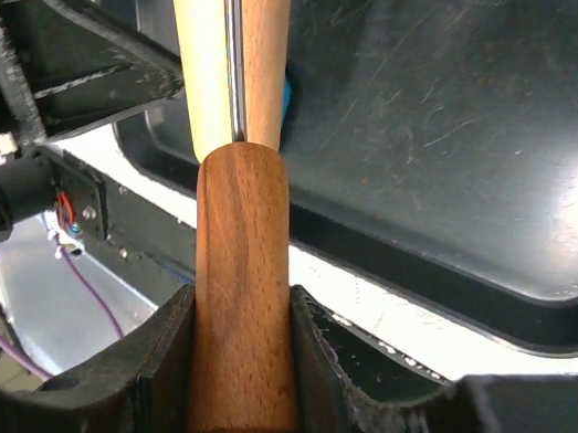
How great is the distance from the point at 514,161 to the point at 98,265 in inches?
17.53

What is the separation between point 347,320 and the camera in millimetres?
329

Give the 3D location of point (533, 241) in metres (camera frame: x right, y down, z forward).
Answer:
(0.114, 0.012, 0.234)

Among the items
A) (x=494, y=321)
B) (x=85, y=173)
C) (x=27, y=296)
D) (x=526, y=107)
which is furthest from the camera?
(x=27, y=296)

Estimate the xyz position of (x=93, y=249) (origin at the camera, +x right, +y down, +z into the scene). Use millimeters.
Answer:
(-221, 37, 520)

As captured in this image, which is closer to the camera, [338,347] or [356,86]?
[338,347]

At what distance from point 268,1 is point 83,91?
0.377 ft

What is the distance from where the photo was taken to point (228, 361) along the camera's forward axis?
0.11 metres

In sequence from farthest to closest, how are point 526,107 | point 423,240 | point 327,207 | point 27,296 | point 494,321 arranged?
1. point 27,296
2. point 327,207
3. point 423,240
4. point 494,321
5. point 526,107

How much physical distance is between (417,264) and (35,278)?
62.4cm

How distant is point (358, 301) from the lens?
31.6 cm

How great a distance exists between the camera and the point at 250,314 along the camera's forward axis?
0.377ft

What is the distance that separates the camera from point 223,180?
0.451 feet

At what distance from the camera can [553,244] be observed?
0.753 ft

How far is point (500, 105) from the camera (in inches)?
8.69

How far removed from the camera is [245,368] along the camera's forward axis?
0.349 ft

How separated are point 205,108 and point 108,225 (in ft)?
1.11

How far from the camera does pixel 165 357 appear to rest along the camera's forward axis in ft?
0.29

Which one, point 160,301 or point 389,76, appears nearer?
point 389,76

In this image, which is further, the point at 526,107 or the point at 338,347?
the point at 526,107

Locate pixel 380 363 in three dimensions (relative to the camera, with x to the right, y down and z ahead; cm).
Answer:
(1.6, 2.6, 8.5)

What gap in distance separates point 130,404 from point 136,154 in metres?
0.33

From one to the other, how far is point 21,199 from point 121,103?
0.30 m
